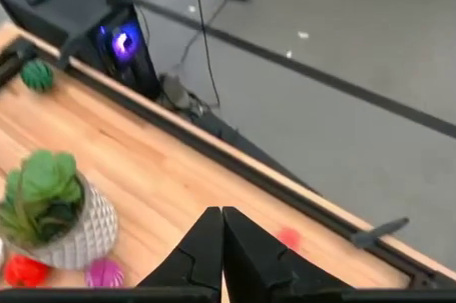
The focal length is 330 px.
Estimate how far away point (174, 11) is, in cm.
214.9
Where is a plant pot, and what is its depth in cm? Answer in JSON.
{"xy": [86, 243], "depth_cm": 44.6}
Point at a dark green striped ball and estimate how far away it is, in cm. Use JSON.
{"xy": [37, 75], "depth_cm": 68.8}
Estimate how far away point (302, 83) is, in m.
1.740
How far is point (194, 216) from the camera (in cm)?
53.1
